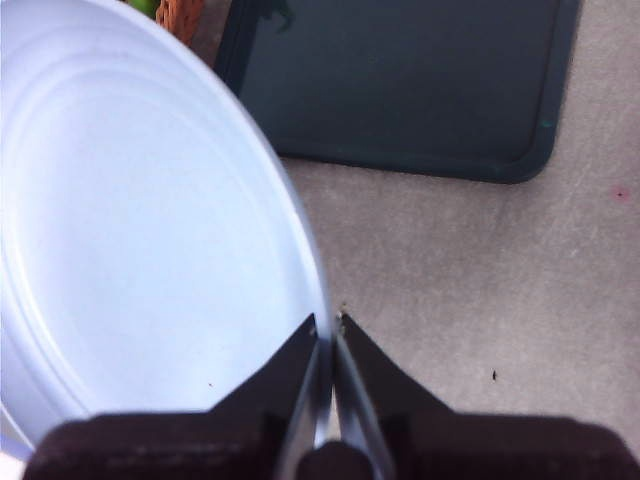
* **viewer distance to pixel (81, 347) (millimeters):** 197
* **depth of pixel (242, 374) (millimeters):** 166
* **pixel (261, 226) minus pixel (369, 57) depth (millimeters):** -196
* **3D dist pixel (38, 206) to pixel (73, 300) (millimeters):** 41
